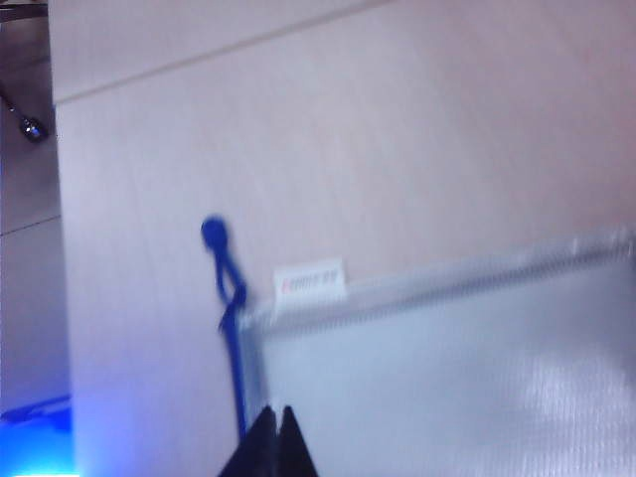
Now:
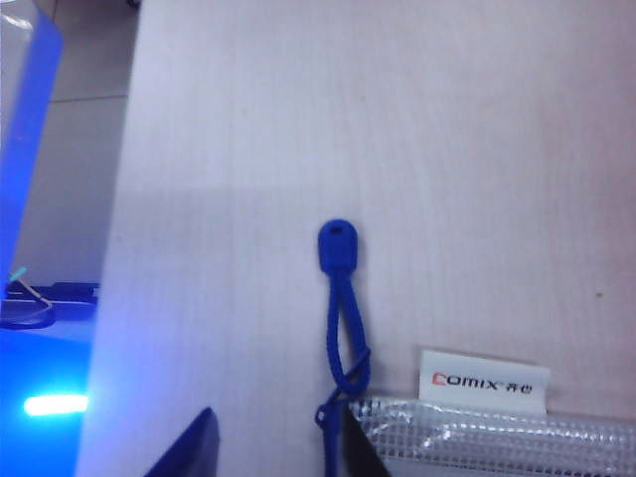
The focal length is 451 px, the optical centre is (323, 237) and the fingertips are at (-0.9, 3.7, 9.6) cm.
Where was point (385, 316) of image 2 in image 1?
[251, 261]
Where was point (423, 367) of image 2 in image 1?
[277, 281]
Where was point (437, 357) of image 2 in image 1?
[283, 273]
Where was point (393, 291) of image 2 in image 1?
[252, 246]
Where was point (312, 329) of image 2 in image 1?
[208, 285]
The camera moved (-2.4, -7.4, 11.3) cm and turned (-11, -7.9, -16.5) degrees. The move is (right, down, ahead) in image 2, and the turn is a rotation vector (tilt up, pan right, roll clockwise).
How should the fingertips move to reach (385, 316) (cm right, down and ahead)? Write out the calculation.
Same point in image 1: (251, 261)
Lens distortion: small
Corrected for the turn = (251, 261) rotated by (11, 7.9, 16.5) degrees = (321, 163)
Shift in y = 163 - 316 = -153 px
Pixels from centre = 163 - 237 = -74 px
Depth = (focal length * move down - pixels from centre * move ahead) / shift = (451 * (-7.4) - (-74) * 11.3) / (-153) = (-3337.4 - (-836.2)) / (-153) = -2501.2 / (-153) = 16.3 cm
Right of the camera = (x - centre x) * depth / focal length = (385 - 323) * 16.3 / 451 = 2.2 cm
Down from the camera = (y - centre y) * depth / focal length = (316 - 237) * 16.3 / 451 = 2.9 cm
Offset = (right, down, depth) - fingertips = (2.2, 2.9, 16.3) - (-0.9, 3.7, 9.6) = (3.1, -0.8, 6.7) cm
Is that point where the fingertips would close? no
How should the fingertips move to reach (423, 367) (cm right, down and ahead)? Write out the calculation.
Same point in image 1: (277, 281)
Lens distortion: small
Corrected for the turn = (277, 281) rotated by (11, 7.9, 16.5) degrees = (341, 189)
Shift in y = 189 - 367 = -178 px
Pixels from centre = 189 - 237 = -48 px
Depth = (focal length * move down - pixels from centre * move ahead) / shift = (451 * (-7.4) - (-48) * 11.3) / (-178) = (-3337.4 - (-542.4)) / (-178) = -2795 / (-178) = 15.7 cm
Right of the camera = (x - centre x) * depth / focal length = (423 - 323) * 15.7 / 451 = 3.5 cm
Down from the camera = (y - centre y) * depth / focal length = (367 - 237) * 15.7 / 451 = 4.5 cm
Offset = (right, down, depth) - fingertips = (3.5, 4.5, 15.7) - (-0.9, 3.7, 9.6) = (4.4, 0.8, 6.1) cm
Is that point where the fingertips would close? no
